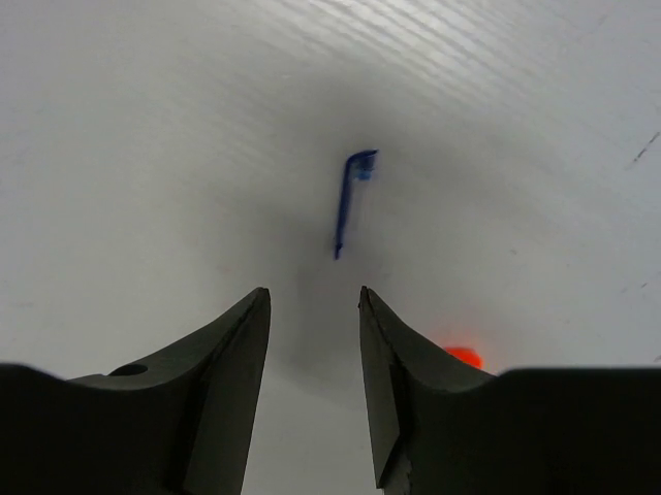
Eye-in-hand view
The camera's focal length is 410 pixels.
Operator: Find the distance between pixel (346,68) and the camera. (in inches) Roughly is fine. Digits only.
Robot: 6
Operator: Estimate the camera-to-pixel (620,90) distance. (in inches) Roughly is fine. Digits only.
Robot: 6
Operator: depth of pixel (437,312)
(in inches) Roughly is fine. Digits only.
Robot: 8
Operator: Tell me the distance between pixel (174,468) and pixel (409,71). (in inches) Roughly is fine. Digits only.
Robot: 6
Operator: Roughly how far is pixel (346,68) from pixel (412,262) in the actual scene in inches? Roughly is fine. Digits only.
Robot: 3
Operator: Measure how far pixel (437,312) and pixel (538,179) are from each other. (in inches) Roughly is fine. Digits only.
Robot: 3
